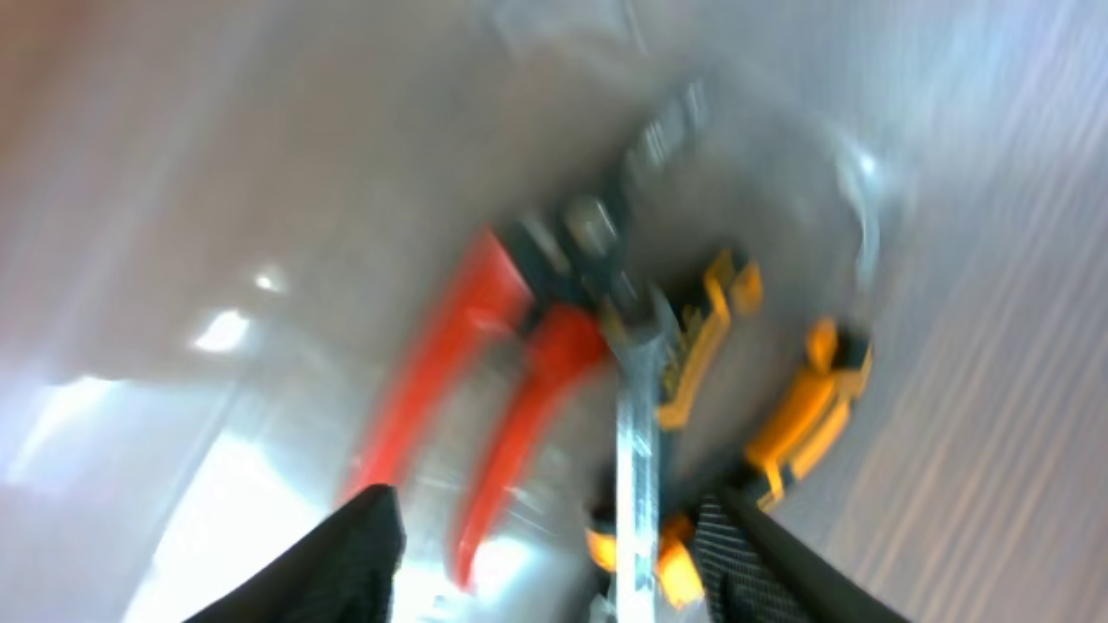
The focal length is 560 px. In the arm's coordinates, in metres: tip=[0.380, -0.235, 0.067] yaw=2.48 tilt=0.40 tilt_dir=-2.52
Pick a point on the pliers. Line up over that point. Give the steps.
Pliers: pixel (541, 276)
Where the gripper would land: (521, 401)
Error right in the picture ≈ 0.005 m
Error up in the picture ≈ 0.039 m
Picture right, in the arm's axes = (cos(yaw), sin(yaw)) = (cos(2.48), sin(2.48)) = (-0.789, 0.614)
Picture up, in the arm's axes = (-sin(yaw), cos(yaw)) = (-0.614, -0.789)
Move = error right × picture right + error up × picture up = 0.005 × (-0.789, 0.614) + 0.039 × (-0.614, -0.789) = (-0.028, -0.028) m
New position = tip + move = (0.380, -0.235) + (-0.028, -0.028) = (0.352, -0.263) m
Length of the move = √((-0.028)² + (-0.028)²) = 0.040 m
Lined up to begin with (within 0.02 m)? 0.040 ≥ 0.02, so no
